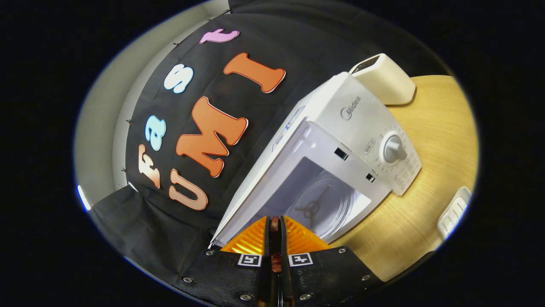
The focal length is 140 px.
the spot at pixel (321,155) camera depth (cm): 16.2
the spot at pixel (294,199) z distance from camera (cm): 45.4
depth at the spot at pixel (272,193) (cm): 18.6
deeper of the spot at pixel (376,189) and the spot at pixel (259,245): spot at pixel (376,189)
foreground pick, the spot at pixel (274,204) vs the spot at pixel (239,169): spot at pixel (274,204)
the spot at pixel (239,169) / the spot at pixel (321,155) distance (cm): 54.0
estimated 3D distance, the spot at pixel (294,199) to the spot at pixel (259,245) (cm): 40.0
